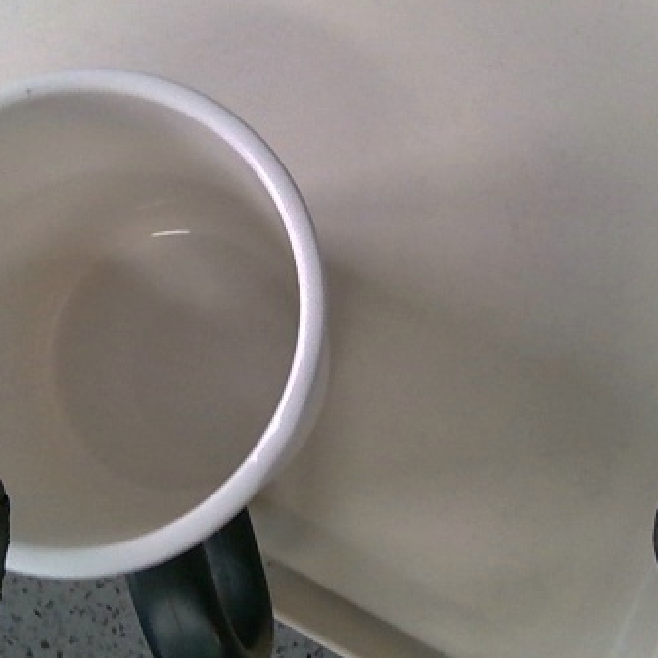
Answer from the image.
Test item: indicate whether the mug at (83, 290) is located left or right of the gripper. The mug at (83, 290)? left.
How far is the mug at (83, 290) in front of your fingers, counting only the direction they point, in inches? 5.1 inches more.
